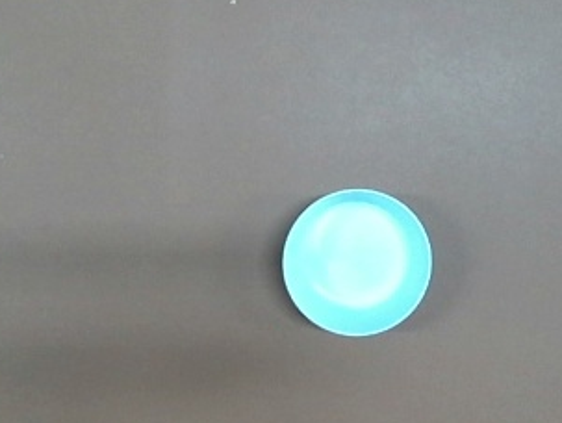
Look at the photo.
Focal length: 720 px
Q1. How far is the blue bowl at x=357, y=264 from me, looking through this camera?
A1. 61.8 centimetres

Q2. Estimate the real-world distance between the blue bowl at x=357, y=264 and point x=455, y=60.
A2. 18.9 centimetres

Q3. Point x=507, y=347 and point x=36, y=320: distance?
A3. 42.2 centimetres

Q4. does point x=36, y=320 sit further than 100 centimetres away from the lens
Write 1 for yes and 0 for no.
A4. 0

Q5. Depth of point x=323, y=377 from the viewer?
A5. 63.4 centimetres

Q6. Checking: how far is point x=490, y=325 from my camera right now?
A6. 62.0 centimetres

